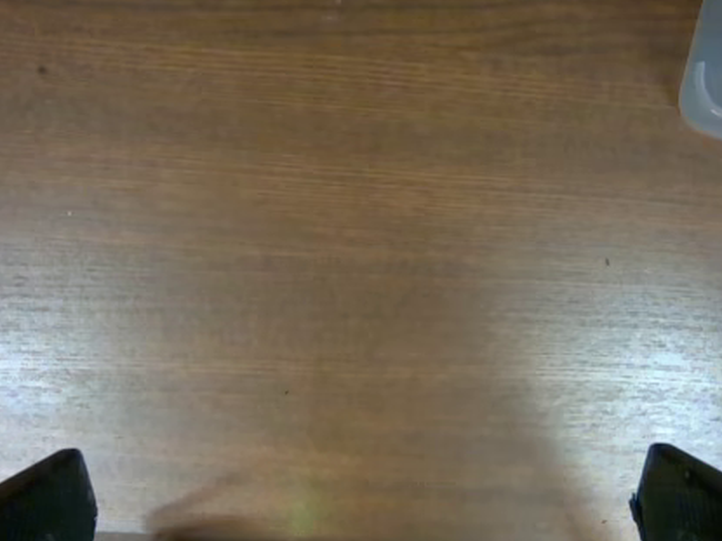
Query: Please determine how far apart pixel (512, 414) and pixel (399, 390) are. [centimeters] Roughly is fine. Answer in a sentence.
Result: They're about 7 cm apart.
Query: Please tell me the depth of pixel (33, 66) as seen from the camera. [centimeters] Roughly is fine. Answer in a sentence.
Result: It's roughly 25 cm from the lens.
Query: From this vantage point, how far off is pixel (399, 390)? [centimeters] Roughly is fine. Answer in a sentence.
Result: Its depth is about 31 cm.
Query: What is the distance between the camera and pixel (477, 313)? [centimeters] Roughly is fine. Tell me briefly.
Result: 29 cm, roughly.
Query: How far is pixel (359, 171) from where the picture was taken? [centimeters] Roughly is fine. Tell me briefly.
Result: Somewhere near 27 cm.
